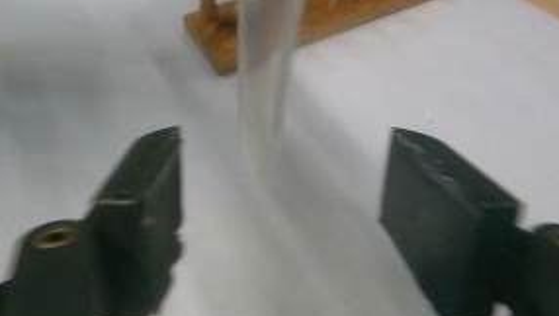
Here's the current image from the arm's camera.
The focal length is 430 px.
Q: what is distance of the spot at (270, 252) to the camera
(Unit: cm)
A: About 23.0 cm
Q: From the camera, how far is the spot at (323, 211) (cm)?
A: About 24.7 cm
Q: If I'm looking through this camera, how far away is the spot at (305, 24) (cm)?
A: About 33.1 cm
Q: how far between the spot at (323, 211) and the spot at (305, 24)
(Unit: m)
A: About 0.160 m
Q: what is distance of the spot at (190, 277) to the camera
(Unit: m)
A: About 0.219 m
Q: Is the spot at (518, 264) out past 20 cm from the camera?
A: No
